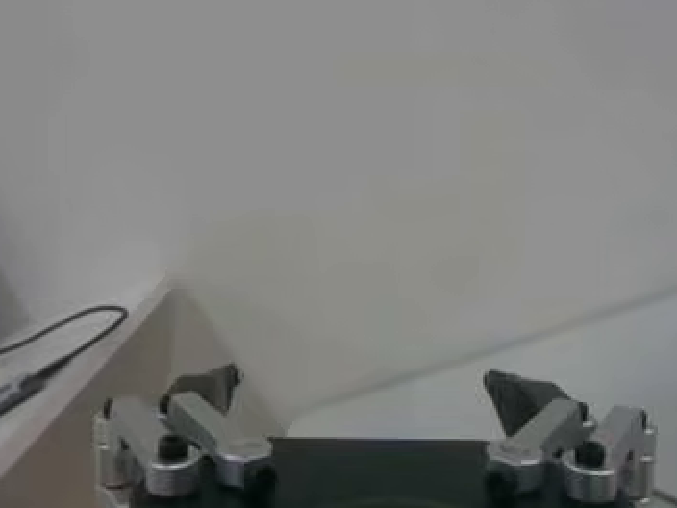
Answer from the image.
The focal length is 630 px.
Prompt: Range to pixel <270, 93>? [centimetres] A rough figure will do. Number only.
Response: 64

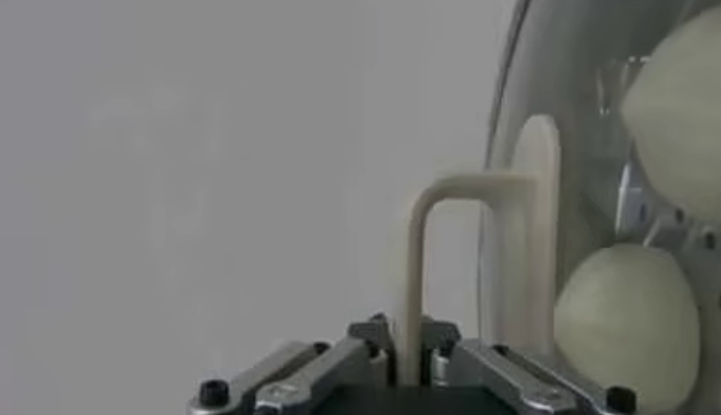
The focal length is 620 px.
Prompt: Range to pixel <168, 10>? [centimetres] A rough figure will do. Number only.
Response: 48

